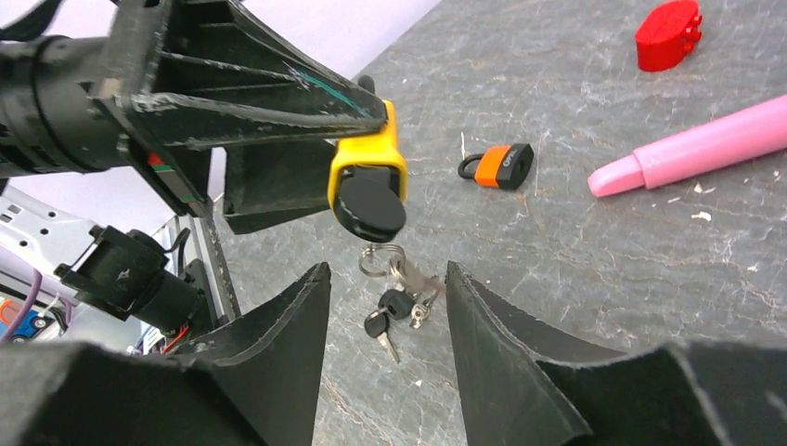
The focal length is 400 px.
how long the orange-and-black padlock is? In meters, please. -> 0.073m
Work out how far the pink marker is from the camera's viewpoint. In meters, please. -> 0.263m
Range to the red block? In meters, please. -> 0.349m
